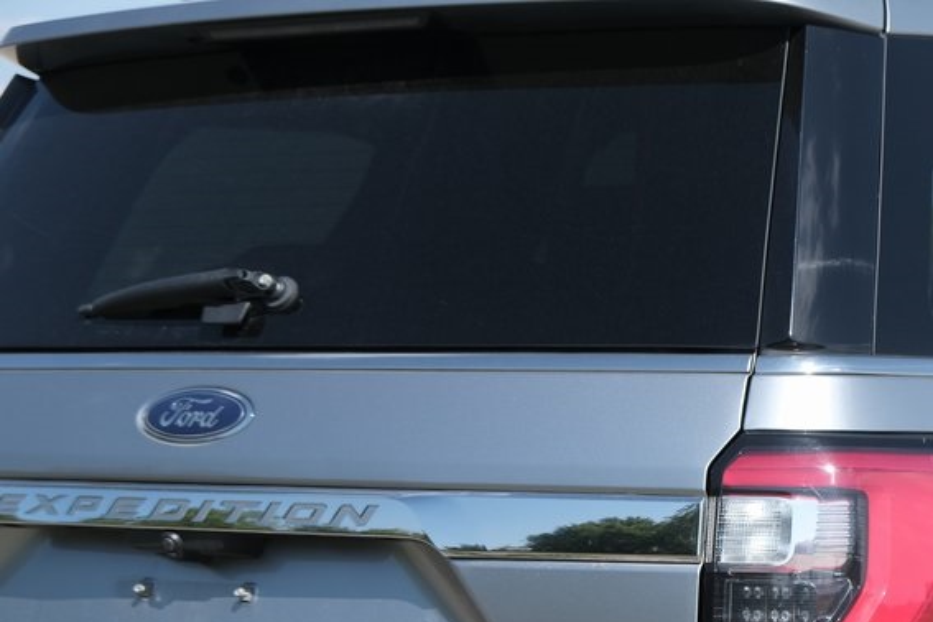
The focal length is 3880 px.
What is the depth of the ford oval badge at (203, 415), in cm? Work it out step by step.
Endpoints: (139, 418), (253, 412)
Real span: about 14.2 cm
Span in pixels = sqrt((253 - 139)^2 + (418 - 412)^2) = 114 px
Depth = focal length * real span / span in pixels = 3880 * 14.2 / 114 = 483.3 cm
